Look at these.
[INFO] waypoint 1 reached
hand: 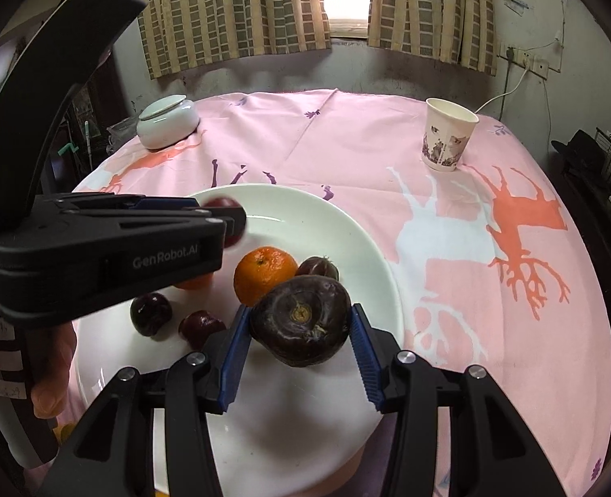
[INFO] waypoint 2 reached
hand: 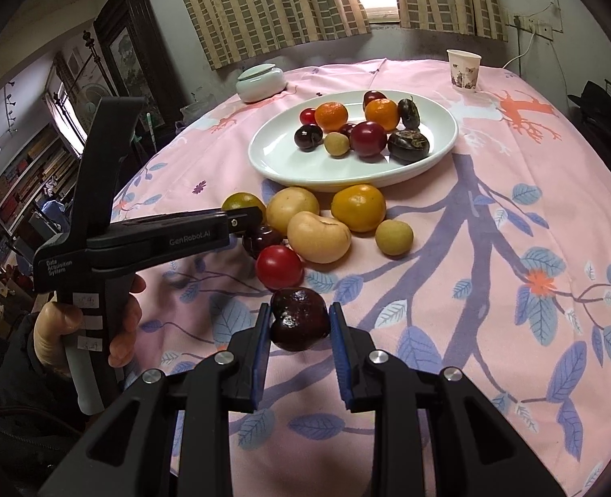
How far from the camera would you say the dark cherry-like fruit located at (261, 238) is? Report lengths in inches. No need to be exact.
~8 inches
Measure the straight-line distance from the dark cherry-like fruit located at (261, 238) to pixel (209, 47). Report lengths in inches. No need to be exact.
~59 inches
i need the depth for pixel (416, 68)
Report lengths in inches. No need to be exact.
~19 inches
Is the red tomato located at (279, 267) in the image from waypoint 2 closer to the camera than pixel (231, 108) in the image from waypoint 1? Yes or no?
yes
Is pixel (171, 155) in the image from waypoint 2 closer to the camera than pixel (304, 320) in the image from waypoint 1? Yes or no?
no
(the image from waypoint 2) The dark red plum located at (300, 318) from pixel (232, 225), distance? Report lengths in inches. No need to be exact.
~4 inches
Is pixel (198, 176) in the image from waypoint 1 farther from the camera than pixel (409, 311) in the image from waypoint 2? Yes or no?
yes
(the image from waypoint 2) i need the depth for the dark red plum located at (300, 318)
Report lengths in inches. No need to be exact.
~4 inches
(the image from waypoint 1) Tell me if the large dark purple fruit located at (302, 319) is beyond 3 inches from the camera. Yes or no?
yes
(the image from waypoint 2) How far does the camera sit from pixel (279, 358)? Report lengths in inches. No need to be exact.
~6 inches
